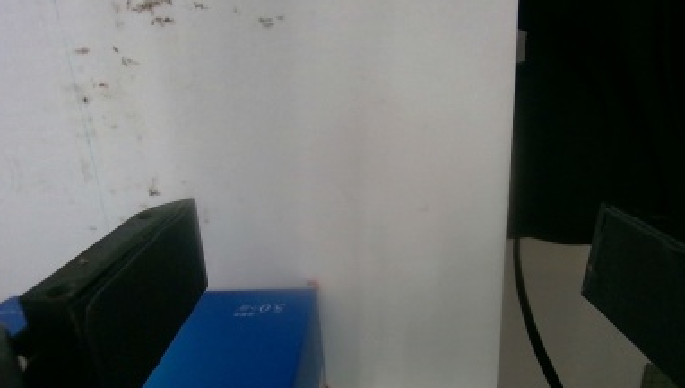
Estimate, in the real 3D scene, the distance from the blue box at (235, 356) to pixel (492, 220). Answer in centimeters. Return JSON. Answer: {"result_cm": 19.6}
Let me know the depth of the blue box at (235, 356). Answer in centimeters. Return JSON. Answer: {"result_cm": 22.8}
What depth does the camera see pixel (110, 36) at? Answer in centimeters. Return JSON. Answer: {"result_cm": 26.3}
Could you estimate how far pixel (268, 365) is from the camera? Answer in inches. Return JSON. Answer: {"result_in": 8.7}
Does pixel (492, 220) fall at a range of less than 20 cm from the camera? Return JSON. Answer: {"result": false}
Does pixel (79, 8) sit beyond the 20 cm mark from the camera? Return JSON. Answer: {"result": true}
